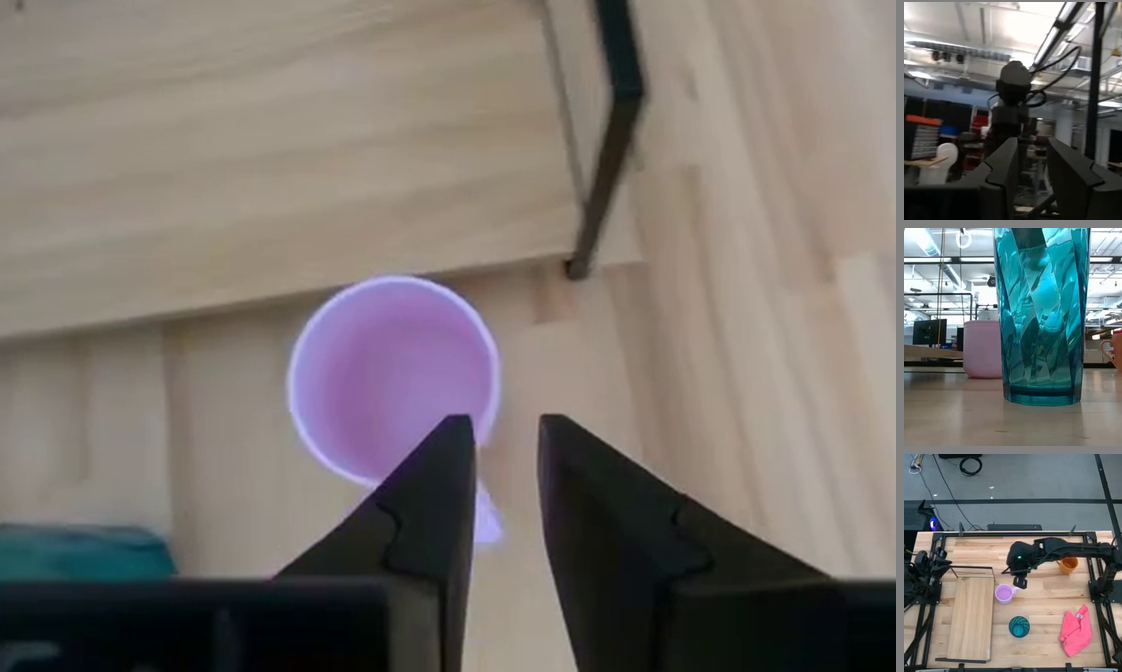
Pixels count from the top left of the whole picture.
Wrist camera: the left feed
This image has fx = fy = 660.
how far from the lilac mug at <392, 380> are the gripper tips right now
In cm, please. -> 25 cm
